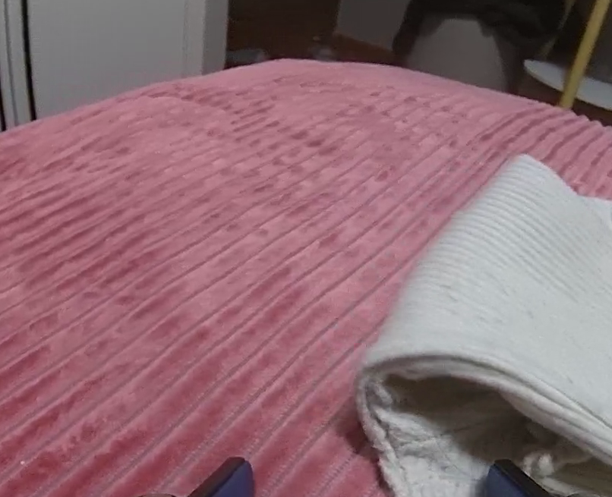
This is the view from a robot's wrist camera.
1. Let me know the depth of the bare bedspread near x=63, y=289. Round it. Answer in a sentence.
The bare bedspread near x=63, y=289 sits about 0.22 metres away.
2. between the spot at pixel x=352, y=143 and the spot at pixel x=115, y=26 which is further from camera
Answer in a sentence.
The spot at pixel x=115, y=26 is deeper.
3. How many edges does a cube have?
A cube has 12 edges.
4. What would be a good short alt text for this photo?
A folded piece of whitish fabric rests on a plush pink cover.
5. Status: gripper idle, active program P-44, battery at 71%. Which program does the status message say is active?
The active program is P-44.
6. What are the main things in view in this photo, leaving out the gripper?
Pink cover, whitish folded fabric, yellow pole, white panel
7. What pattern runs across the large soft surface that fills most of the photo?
Raised parallel ribs, like corduroy
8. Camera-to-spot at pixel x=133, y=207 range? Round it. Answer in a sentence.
I'd estimate 0.27 metres.
